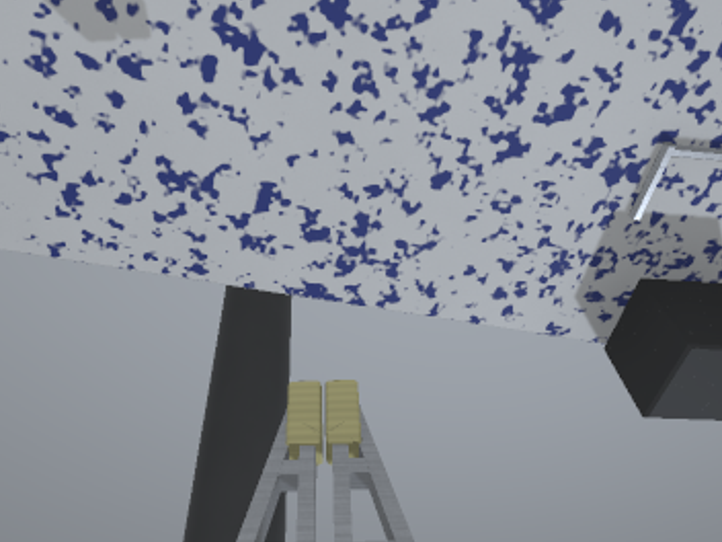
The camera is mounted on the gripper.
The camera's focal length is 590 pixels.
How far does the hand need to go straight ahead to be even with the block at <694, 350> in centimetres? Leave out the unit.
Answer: 3.6
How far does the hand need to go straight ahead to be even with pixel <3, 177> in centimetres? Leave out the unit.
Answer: 6.5
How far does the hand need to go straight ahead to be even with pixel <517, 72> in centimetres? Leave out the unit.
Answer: 6.9
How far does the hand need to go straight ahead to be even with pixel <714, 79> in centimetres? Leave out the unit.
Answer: 7.0
